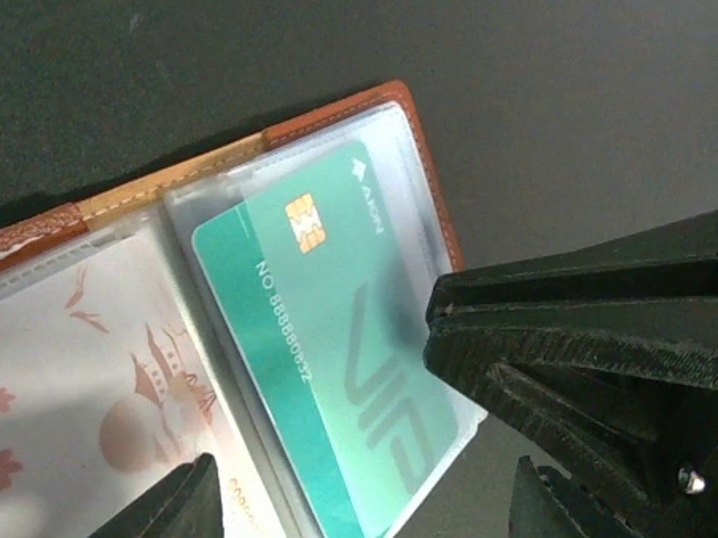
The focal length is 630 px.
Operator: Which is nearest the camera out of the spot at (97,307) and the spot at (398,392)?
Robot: The spot at (97,307).
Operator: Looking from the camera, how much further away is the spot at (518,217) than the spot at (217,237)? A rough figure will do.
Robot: Approximately 109 mm.
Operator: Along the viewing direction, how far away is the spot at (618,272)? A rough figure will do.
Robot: Approximately 138 mm.
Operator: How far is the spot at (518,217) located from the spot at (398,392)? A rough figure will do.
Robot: Approximately 99 mm.
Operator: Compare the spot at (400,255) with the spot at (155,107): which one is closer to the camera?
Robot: The spot at (155,107).
